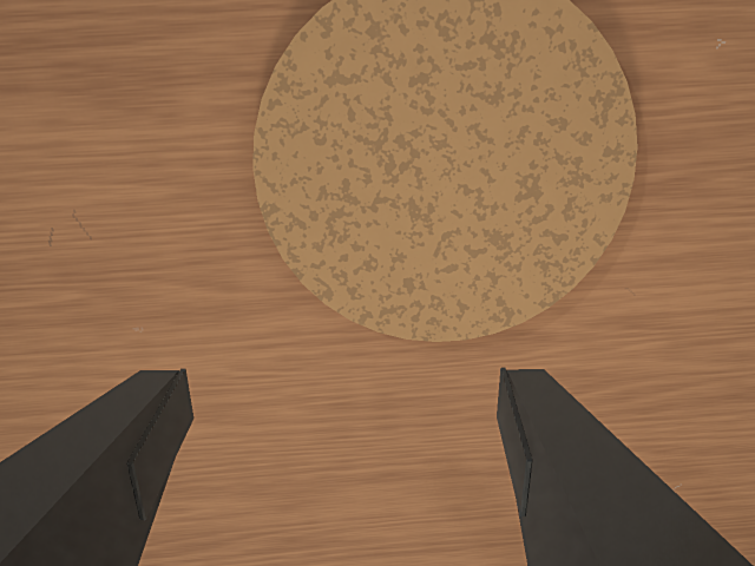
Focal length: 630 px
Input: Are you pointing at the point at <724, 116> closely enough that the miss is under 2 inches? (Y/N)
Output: N
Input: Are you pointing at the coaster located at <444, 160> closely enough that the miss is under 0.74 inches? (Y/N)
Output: N
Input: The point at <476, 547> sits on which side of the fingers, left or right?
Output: Right
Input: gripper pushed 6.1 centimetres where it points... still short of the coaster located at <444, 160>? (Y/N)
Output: N
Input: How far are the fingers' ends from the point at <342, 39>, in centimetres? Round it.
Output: Roughly 8 centimetres
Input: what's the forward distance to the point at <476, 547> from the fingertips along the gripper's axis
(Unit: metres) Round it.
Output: Roughly 0.05 metres
